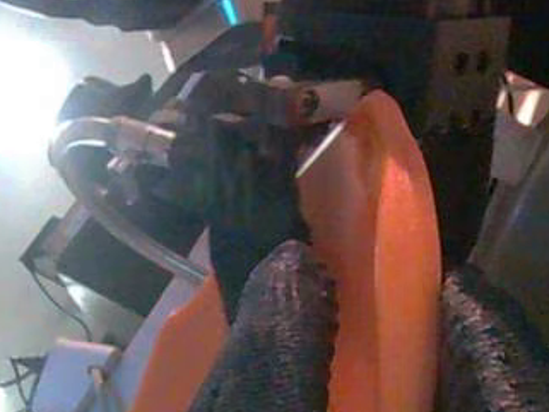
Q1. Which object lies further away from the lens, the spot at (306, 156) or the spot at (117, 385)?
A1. The spot at (117, 385).

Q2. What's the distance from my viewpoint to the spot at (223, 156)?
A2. Approx. 6.2 in.

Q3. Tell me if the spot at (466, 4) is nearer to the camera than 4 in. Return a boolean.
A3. False

